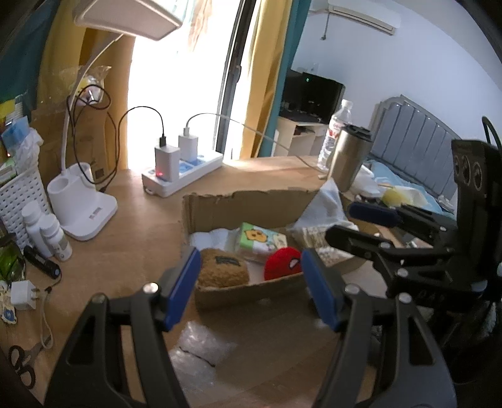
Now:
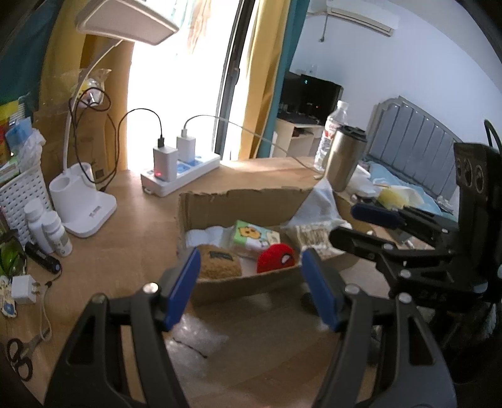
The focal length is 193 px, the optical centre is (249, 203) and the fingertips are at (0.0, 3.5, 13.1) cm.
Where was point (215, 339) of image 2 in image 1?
[223, 347]
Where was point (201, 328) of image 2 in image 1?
[209, 336]
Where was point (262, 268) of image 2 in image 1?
[269, 273]
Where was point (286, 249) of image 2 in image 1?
[294, 253]
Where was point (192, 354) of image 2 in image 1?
[200, 363]
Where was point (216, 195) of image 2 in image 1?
[221, 197]
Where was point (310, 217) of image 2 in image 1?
[316, 218]
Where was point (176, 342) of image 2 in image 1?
[183, 351]
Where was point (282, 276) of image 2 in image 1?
[291, 282]
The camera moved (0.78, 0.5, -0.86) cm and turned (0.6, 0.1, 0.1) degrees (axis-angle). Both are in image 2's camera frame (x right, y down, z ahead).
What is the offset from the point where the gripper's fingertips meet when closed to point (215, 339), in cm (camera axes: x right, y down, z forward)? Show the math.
In image 1: (223, 347)
Lens distortion: too large to triangulate
Estimated depth ≈ 14.0 cm
Right of the camera ≈ -3.0 cm
Down from the camera ≈ 12.2 cm
Offset = (right, down, depth) - fingertips = (-3.0, 12.2, 14.0) - (0.0, 3.5, 13.1) = (-3.0, 8.7, 0.9) cm
Would closing now pinch that exact spot? no
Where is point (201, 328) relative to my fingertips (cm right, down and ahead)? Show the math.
In image 1: (209, 336)
Lens distortion: too large to triangulate
Estimated depth ≈ 14.2 cm
Right of the camera ≈ -4.2 cm
Down from the camera ≈ 11.1 cm
Offset = (right, down, depth) - fingertips = (-4.2, 11.1, 14.2) - (0.0, 3.5, 13.1) = (-4.2, 7.6, 1.1) cm
Would closing now pinch that exact spot? no
